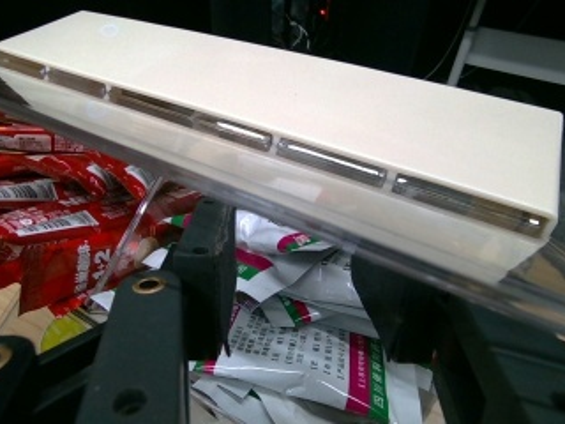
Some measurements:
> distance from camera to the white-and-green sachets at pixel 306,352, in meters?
About 0.135 m
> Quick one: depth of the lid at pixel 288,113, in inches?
About 5.9 in
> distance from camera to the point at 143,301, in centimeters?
About 6.4 cm
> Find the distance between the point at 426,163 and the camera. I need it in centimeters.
About 12.6 cm
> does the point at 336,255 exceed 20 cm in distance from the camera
No
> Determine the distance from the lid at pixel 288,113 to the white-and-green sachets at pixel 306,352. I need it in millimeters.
About 89 mm
